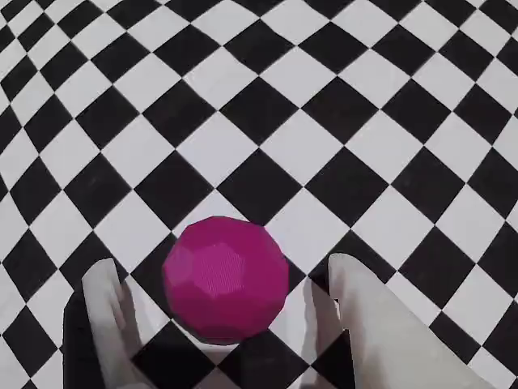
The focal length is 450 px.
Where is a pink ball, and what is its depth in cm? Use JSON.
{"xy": [225, 267], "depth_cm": 10.3}
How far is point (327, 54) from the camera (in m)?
0.160
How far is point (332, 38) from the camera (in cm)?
16.3
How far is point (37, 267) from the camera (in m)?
0.131
